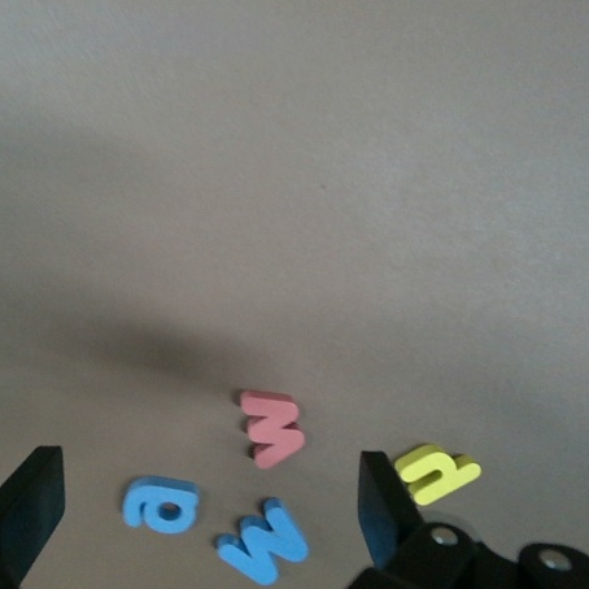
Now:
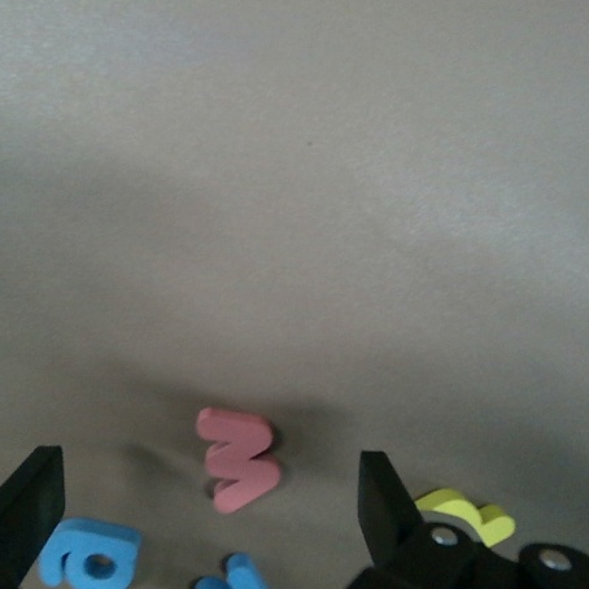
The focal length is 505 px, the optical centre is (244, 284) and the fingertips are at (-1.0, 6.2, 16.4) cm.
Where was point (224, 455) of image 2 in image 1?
[262, 426]
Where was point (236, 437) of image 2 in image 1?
[271, 412]
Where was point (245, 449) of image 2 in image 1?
[278, 421]
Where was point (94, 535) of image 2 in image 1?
[162, 488]
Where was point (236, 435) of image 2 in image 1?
[271, 410]
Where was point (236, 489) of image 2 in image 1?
[271, 451]
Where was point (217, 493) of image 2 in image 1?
[256, 454]
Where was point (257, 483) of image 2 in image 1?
[287, 446]
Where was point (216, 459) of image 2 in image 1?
[255, 429]
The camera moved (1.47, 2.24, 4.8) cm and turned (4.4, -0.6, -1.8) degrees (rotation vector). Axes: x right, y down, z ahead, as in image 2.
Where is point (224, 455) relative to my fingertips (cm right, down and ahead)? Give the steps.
Match in image 1: (262, 426)
Lens distortion: small
Corrected for the turn = (262, 426) rotated by (-4.4, 0.6, 1.8) degrees = (263, 470)
Parallax in x = 263 - 224 = 39 px
Pixels from centre = 263 - 244 = 19 px
Depth = (focal length · move right - pixels from centre · move ahead) / parallax = (505 · 1.47 - 19 · 4.8) / 39 = (742.35 - 91.2) / 39 = 651.15 / 39 = 16.7 cm
Right of the camera = (x - centre x) · depth / focal length = (224 - 244) · 16.7 / 505 = -0.7 cm
Down from the camera = (y - centre y) · depth / focal length = (455 - 284) · 16.7 / 505 = 5.7 cm
From the fingertips = (right, down, depth) - fingertips = (-0.7, 5.7, 16.7) - (-1.0, 6.2, 16.4) = (0.3, -0.5, 0.3) cm
Between the fingers? yes
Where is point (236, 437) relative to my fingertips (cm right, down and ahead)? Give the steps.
Match in image 1: (271, 412)
Lens distortion: small
Corrected for the turn = (271, 412) rotated by (-4.4, 0.6, 1.8) degrees = (272, 455)
Parallax in x = 272 - 236 = 36 px
Pixels from centre = 272 - 244 = 28 px
Depth = (focal length · move right - pixels from centre · move ahead) / parallax = (505 · 1.47 - 28 · 4.8) / 36 = (742.35 - 134.4) / 36 = 607.95 / 36 = 16.9 cm
Right of the camera = (x - centre x) · depth / focal length = (236 - 244) · 16.9 / 505 = -0.3 cm
Down from the camera = (y - centre y) · depth / focal length = (437 - 284) · 16.9 / 505 = 5.1 cm
From the fingertips = (right, down, depth) - fingertips = (-0.3, 5.1, 16.9) - (-1.0, 6.2, 16.4) = (0.7, -1.1, 0.5) cm
Between the fingers? maybe
